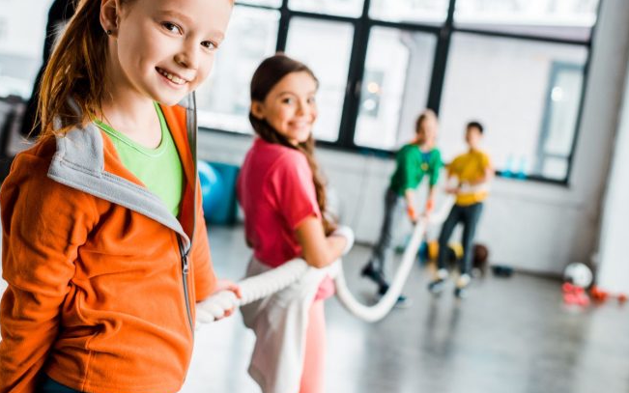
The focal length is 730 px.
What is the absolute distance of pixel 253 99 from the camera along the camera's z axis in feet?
6.06

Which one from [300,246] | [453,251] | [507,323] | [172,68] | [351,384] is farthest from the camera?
[453,251]

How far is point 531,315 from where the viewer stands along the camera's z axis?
528cm

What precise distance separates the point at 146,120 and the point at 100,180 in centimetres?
16

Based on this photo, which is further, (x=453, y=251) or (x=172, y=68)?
(x=453, y=251)

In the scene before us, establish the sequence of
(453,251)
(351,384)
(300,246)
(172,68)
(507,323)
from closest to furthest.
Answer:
(172,68) → (300,246) → (351,384) → (507,323) → (453,251)

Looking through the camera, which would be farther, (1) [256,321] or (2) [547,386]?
(2) [547,386]

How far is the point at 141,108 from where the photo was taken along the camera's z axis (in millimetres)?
1026

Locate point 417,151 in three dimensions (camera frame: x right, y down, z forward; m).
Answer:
(0.71, -0.31, 5.01)

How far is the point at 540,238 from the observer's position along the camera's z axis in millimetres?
7575

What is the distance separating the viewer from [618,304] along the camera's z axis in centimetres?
626

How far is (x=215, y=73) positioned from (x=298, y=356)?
709cm

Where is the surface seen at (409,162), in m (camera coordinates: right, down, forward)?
(0.64, -0.23, 4.96)

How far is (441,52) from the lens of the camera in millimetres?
7815

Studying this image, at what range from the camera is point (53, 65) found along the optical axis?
1.01m

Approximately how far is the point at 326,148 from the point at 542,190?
234cm

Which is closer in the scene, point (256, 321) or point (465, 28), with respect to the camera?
point (256, 321)

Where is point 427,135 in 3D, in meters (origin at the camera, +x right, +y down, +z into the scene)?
(0.78, -0.42, 5.05)

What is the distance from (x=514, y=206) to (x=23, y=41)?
6.16m

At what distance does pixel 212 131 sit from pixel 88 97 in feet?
24.2

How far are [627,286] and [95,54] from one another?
21.4 ft

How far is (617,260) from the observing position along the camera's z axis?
670 centimetres

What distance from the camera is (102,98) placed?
100cm
